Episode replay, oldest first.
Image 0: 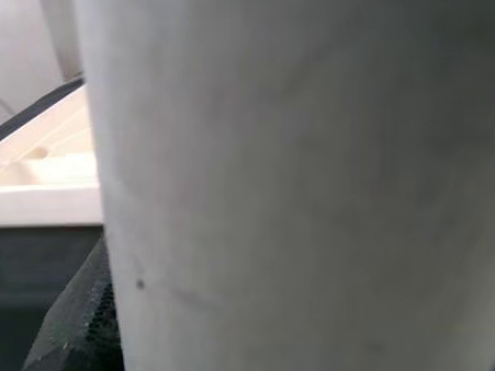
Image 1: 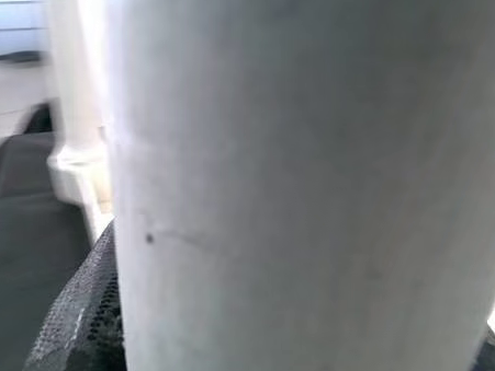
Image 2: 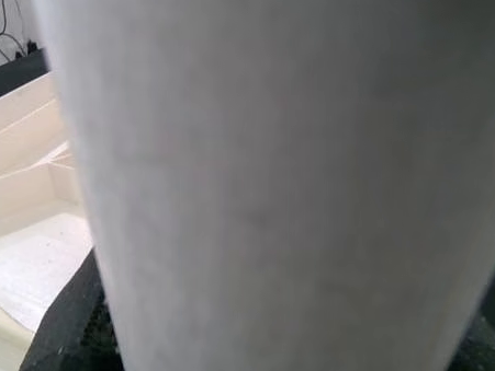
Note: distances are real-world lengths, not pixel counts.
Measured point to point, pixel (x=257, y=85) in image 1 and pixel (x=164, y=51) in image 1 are 11 mm apart.
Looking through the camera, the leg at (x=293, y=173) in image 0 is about 51 mm away.
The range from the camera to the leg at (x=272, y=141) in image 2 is 45 mm.
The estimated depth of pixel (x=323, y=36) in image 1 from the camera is 45 mm.
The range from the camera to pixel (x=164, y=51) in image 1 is 49 mm.
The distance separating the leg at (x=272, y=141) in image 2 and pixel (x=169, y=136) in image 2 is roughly 11 mm.
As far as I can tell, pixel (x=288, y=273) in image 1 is 55 mm from the camera.
